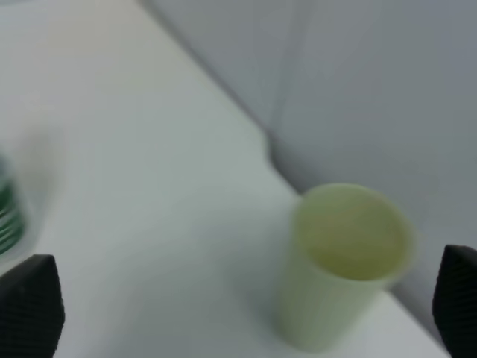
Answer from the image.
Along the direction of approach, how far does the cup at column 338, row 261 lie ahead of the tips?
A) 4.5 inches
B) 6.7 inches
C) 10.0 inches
B) 6.7 inches
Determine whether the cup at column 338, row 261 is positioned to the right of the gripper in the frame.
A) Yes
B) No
A) Yes
